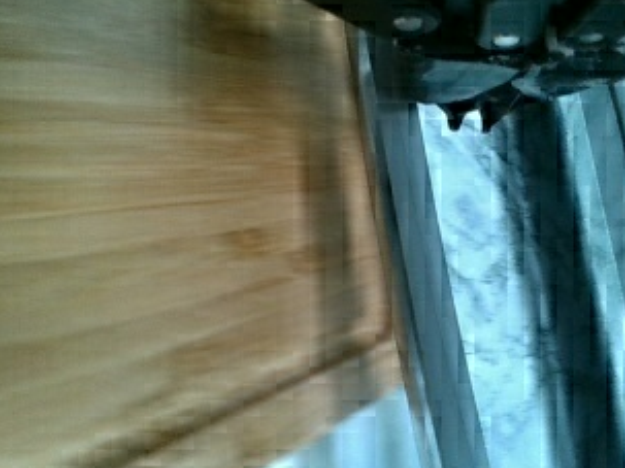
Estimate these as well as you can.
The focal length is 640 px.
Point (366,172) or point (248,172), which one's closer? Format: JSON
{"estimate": "point (248,172)"}
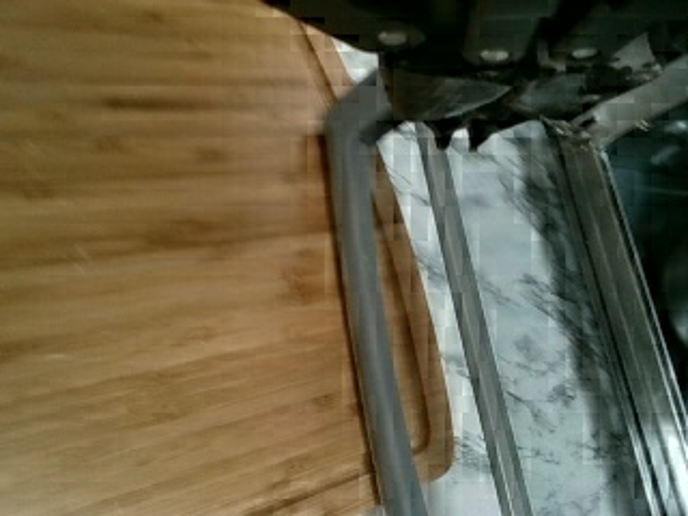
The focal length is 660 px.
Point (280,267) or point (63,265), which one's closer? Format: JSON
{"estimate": "point (63,265)"}
